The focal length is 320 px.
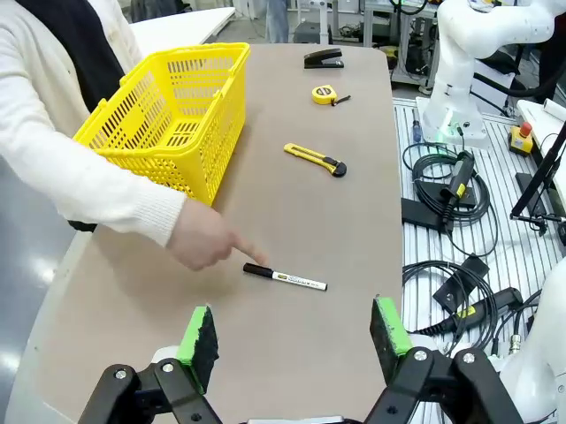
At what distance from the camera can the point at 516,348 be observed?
446mm

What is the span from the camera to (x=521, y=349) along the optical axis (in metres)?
0.30

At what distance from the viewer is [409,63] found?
7.193ft

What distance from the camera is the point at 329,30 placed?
281.3 cm

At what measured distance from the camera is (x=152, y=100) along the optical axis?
66.5cm

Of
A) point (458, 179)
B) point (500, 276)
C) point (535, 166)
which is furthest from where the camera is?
point (535, 166)

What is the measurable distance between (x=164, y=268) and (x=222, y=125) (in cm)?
27.4

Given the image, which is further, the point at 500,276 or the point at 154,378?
the point at 500,276

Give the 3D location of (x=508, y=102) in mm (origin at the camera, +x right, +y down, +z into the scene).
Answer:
(1657, -824, 1817)

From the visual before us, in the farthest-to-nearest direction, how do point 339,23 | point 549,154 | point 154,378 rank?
point 339,23 → point 549,154 → point 154,378

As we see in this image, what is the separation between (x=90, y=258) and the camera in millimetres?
551

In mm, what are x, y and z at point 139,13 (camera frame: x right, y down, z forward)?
(-1609, -2278, 2860)

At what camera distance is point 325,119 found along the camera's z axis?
2.396 ft

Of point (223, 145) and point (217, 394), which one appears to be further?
point (223, 145)

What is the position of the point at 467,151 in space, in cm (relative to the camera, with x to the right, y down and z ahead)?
(55.2, -18.8, 82.6)

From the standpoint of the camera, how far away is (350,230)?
546 millimetres

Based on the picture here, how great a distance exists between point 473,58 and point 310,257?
2.341 ft

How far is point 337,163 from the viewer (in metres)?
0.62

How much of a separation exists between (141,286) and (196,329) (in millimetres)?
448

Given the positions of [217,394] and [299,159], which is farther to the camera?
[299,159]

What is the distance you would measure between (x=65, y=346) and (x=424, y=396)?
588mm

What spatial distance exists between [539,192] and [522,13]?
19.21 inches

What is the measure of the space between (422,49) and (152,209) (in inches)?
108.20
